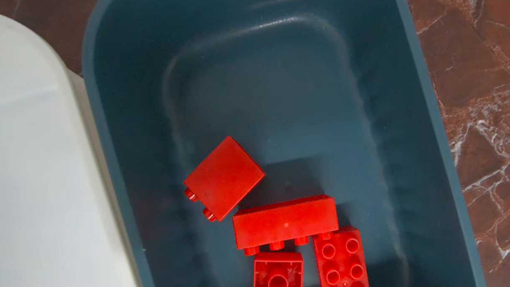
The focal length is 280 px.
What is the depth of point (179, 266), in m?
0.16
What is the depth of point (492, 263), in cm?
21.8
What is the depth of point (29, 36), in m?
0.13
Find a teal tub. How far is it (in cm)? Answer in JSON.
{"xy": [119, 104], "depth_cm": 14.7}
